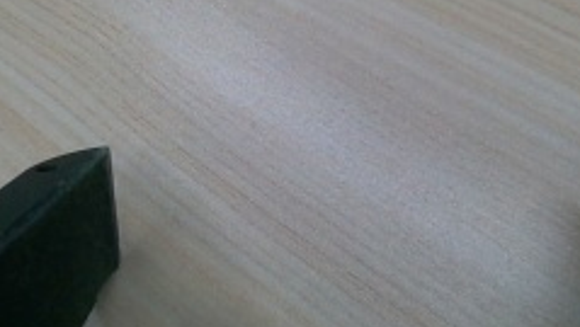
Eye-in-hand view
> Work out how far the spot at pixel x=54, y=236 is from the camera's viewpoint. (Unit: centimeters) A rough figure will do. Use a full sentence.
From where the picture was taken, the spot at pixel x=54, y=236 is about 7 cm away.
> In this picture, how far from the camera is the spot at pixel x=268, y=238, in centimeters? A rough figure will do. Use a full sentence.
The spot at pixel x=268, y=238 sits 10 cm from the camera.
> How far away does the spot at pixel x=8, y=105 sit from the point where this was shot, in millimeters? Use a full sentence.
In camera coordinates, the spot at pixel x=8, y=105 has a depth of 115 mm.
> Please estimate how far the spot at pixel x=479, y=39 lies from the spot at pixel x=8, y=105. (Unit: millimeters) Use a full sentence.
The distance of the spot at pixel x=479, y=39 from the spot at pixel x=8, y=105 is about 105 mm.
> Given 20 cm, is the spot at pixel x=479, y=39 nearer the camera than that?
Yes.
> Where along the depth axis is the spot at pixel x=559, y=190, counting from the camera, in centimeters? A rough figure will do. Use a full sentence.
The camera sees the spot at pixel x=559, y=190 at a depth of 10 cm.
